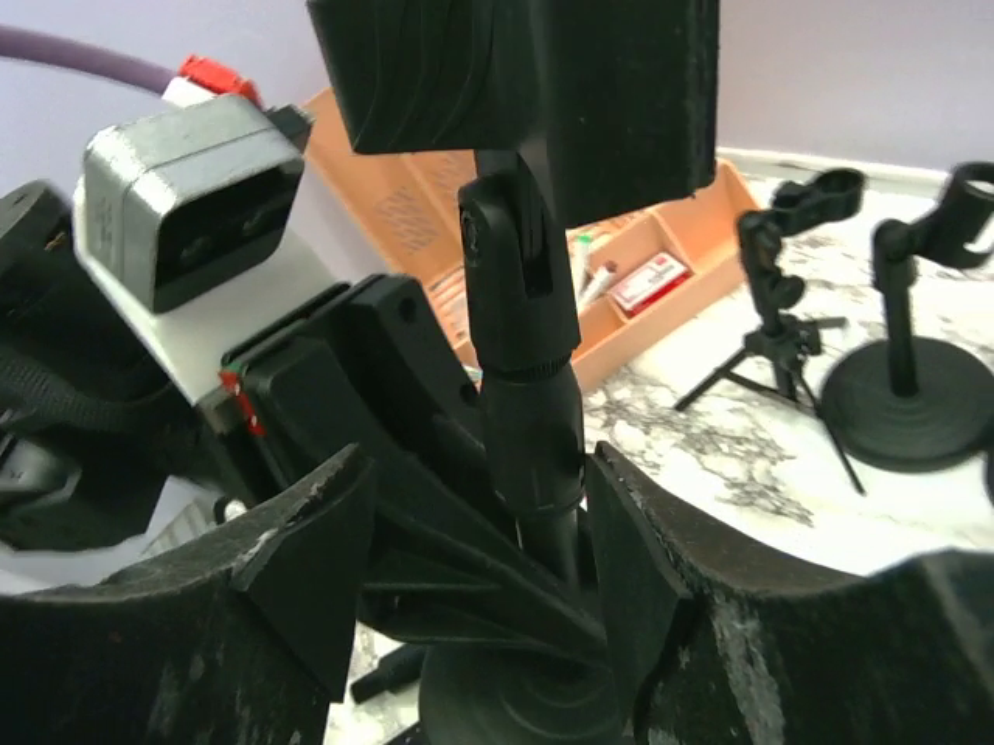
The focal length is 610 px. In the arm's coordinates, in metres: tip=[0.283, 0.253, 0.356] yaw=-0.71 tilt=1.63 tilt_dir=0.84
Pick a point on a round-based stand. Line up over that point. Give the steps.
Round-based stand: at (929, 430)
Going straight down, the gripper lands at: (483, 463)
Gap right in the picture: about 0.178 m
Gap up in the picture: about 0.170 m
Picture right, in the arm's axes = (cos(yaw), sin(yaw)) = (cos(-0.71), sin(-0.71)) = (0.758, -0.652)
Picture up, in the arm's axes = (-sin(yaw), cos(yaw)) = (0.652, 0.758)
Move = gap right * picture right + gap up * picture up = 0.178 * (0.758, -0.652) + 0.170 * (0.652, 0.758) = (0.246, 0.013) m
Target = tip + move = (0.283, 0.253) + (0.246, 0.013) = (0.529, 0.266) m
Distance to move = sqrt(0.246^2 + 0.013^2) = 0.246 m
Lined up before moving (within 0.02 m)? 0.246 >= 0.02, so no
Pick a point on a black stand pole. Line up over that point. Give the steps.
Black stand pole: at (909, 399)
Going straight down, the gripper lands at: (483, 463)
Gap right in the picture: about 0.176 m
Gap up in the picture: about 0.196 m
Picture right, in the arm's axes = (cos(yaw), sin(yaw)) = (cos(-0.71), sin(-0.71)) = (0.758, -0.652)
Picture up, in the arm's axes = (-sin(yaw), cos(yaw)) = (0.652, 0.758)
Move = gap right * picture right + gap up * picture up = 0.176 * (0.758, -0.652) + 0.196 * (0.652, 0.758) = (0.261, 0.034) m
Target = tip + move = (0.283, 0.253) + (0.261, 0.034) = (0.544, 0.287) m
Distance to move = sqrt(0.261^2 + 0.034^2) = 0.263 m
Lined up before moving (within 0.02 m)? 0.263 >= 0.02, so no
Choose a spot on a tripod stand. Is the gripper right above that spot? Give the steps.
Tripod stand: at (785, 340)
Going straight down, the gripper lands at: (483, 463)
Gap right in the picture: about 0.107 m
Gap up in the picture: about 0.219 m
Picture right, in the arm's axes = (cos(yaw), sin(yaw)) = (cos(-0.71), sin(-0.71)) = (0.758, -0.652)
Picture up, in the arm's axes = (-sin(yaw), cos(yaw)) = (0.652, 0.758)
Move = gap right * picture right + gap up * picture up = 0.107 * (0.758, -0.652) + 0.219 * (0.652, 0.758) = (0.224, 0.096) m
Target = tip + move = (0.283, 0.253) + (0.224, 0.096) = (0.507, 0.349) m
Distance to move = sqrt(0.224^2 + 0.096^2) = 0.244 m
Lined up (within 0.02 m)? 0.244 >= 0.02, so no
